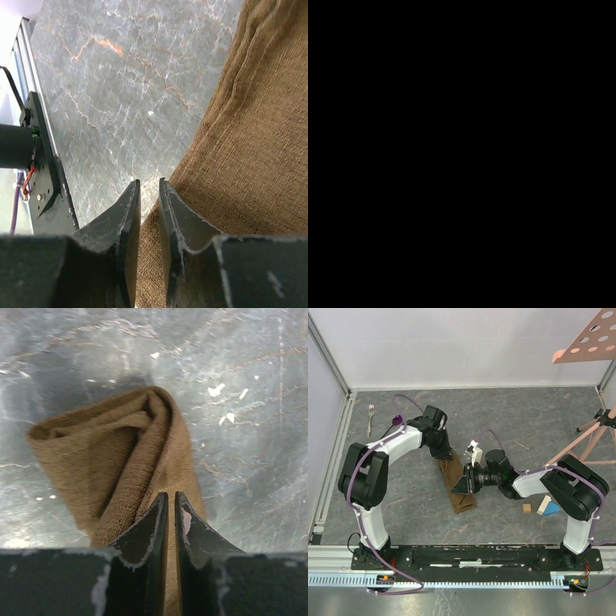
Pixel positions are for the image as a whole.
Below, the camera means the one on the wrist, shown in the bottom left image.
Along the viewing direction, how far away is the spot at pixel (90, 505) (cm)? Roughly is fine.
roughly 16 centimeters
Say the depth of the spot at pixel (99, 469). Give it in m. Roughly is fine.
roughly 0.15 meters
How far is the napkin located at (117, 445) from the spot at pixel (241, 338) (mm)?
roughly 96 millimeters
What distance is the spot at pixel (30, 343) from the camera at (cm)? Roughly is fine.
roughly 13 centimeters
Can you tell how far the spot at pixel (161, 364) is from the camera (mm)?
roughly 150 millimeters
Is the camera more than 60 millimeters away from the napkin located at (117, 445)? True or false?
true
